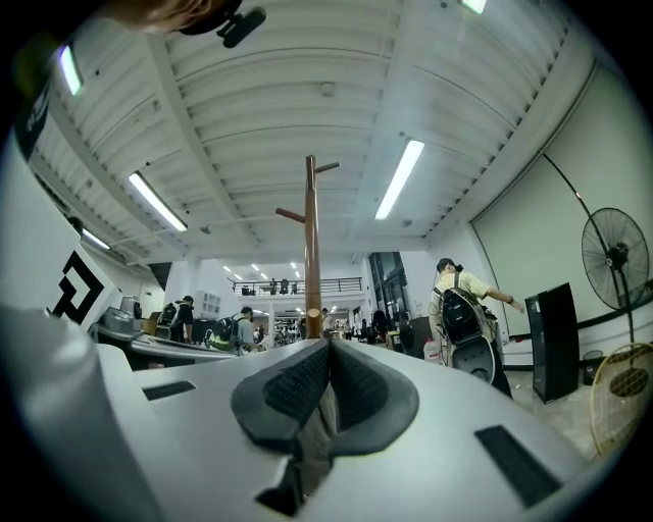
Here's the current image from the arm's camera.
Operator: Does this frame include the pole? Return a boolean.
Robot: true
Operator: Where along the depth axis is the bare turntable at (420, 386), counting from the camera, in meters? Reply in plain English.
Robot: I can't spot any bare turntable.
